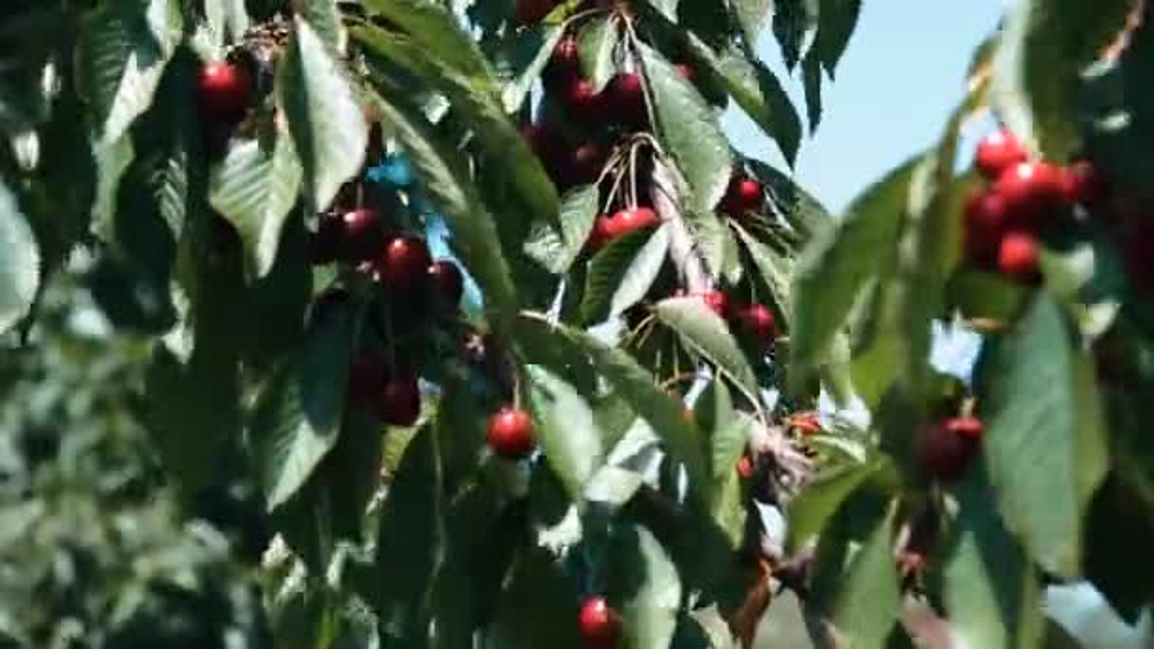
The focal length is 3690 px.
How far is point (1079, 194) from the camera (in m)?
1.231
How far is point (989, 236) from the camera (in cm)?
122.8
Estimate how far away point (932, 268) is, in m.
1.214
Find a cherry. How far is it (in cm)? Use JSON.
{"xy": [984, 226], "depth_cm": 123.0}
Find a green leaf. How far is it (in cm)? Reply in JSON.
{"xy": [1042, 435], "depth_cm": 120.5}
